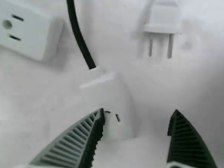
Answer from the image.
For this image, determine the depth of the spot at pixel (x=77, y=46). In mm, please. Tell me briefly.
Maybe 114 millimeters.

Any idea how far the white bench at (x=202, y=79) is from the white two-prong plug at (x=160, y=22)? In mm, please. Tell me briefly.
About 51 millimeters apart.

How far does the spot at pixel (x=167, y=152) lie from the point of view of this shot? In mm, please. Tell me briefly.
Maybe 152 millimeters.

